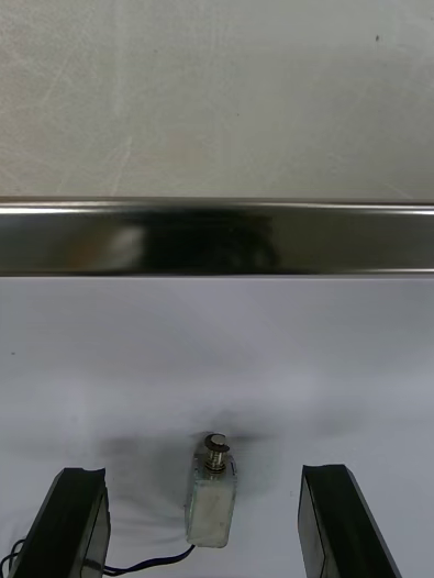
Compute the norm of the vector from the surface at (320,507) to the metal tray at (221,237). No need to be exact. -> ~6 centimetres
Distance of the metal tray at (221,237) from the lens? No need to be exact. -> That's 7 centimetres.
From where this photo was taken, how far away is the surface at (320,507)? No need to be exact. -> 9 centimetres, roughly.
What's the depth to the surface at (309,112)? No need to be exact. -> The surface at (309,112) sits about 9 centimetres away.
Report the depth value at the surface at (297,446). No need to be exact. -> 12 centimetres, roughly.
